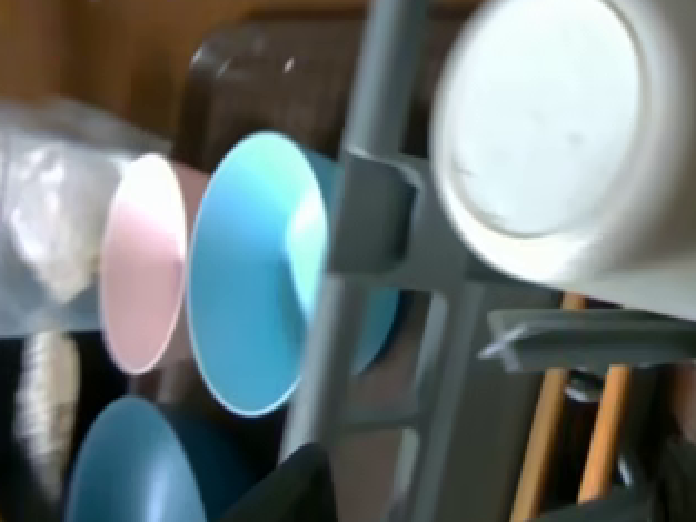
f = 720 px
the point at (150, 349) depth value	442 millimetres
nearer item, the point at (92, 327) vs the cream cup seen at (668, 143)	the cream cup seen at (668, 143)
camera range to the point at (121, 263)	470 millimetres
